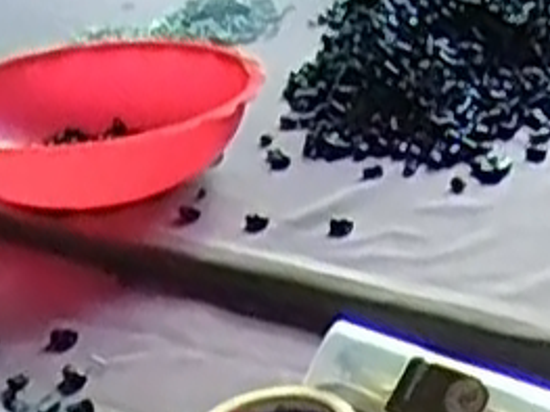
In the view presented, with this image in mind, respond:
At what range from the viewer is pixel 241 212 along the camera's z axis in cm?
86.2

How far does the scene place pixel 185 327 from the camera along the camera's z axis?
0.750 meters

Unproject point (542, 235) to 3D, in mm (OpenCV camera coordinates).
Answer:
(171, 19, 760)

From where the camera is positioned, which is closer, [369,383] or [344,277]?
[369,383]

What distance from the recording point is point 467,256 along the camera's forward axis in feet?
2.451

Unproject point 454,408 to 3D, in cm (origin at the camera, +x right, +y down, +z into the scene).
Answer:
(9.1, 10.3, 60.6)

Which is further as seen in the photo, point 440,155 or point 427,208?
point 440,155

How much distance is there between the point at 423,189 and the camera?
2.872ft

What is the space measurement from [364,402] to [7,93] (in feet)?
1.544

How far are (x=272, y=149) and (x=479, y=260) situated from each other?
27.7 cm

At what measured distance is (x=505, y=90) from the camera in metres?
1.029

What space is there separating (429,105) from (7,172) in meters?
0.339

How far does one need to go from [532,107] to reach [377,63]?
0.138 metres

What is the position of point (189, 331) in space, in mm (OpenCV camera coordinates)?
(-52, 77, 745)

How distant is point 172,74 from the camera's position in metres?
0.997

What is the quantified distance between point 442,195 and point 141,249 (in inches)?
8.46

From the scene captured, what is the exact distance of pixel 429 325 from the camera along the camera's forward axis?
68.8 centimetres

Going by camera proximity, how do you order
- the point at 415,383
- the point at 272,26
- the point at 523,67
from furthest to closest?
the point at 272,26, the point at 523,67, the point at 415,383

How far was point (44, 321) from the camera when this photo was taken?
2.522ft

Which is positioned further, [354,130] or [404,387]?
[354,130]

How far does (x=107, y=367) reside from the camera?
715 mm

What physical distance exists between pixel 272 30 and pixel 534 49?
0.356 metres

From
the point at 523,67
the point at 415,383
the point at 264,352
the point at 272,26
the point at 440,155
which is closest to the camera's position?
the point at 415,383
